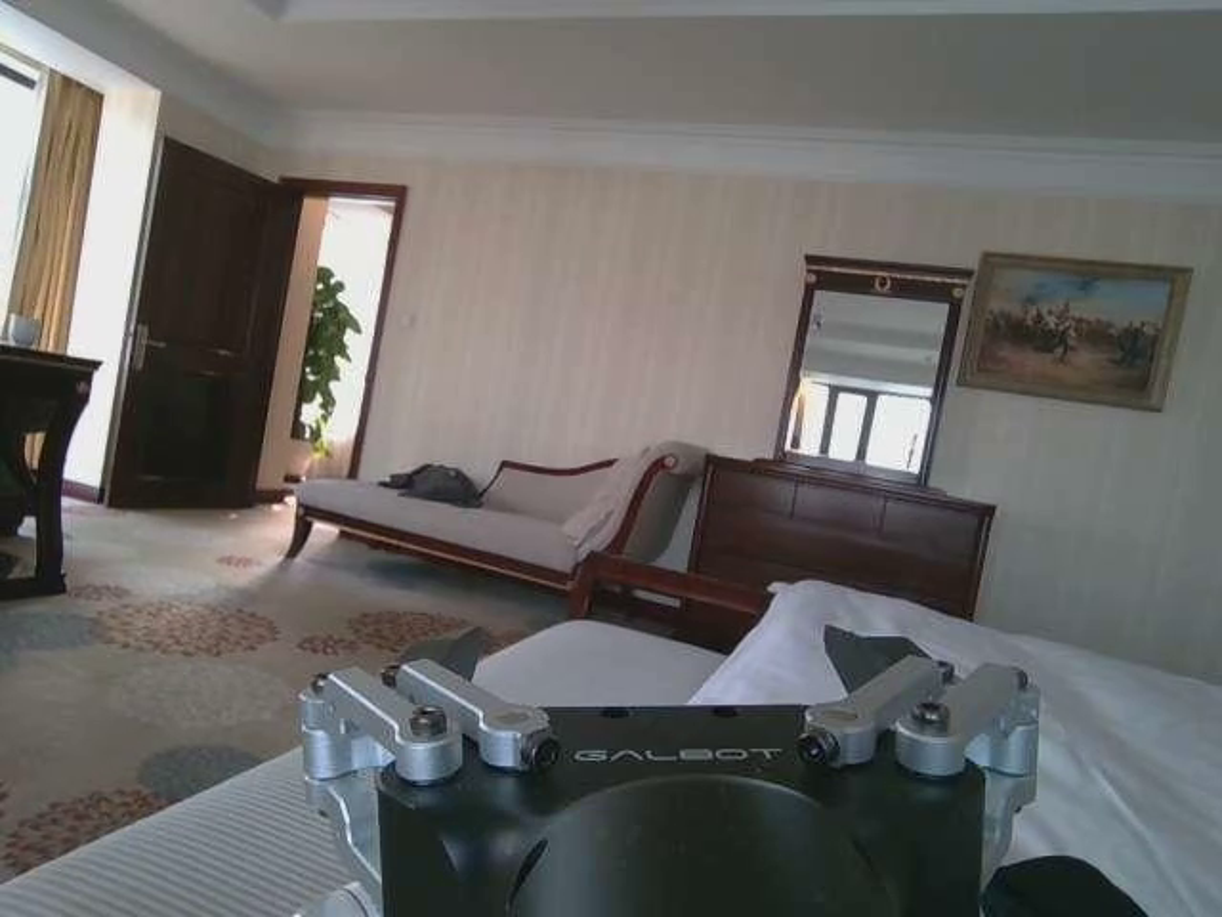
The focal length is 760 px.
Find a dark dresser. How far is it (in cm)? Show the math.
Pixel: (774, 520)
Opposite edges: (699, 512), (983, 561)
Apparent size = sqrt((983 - 699)^2 + (561 - 512)^2) = 288 px
Actual size ≈ 114.8 cm
Distance from the camera = focal length * actual size / apparent size = 760 * 114.8 / 288 = 302.9 cm
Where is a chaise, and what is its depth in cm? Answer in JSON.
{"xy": [545, 535], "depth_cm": 333.3}
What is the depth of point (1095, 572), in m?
3.230
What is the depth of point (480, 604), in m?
3.414
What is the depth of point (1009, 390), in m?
3.352
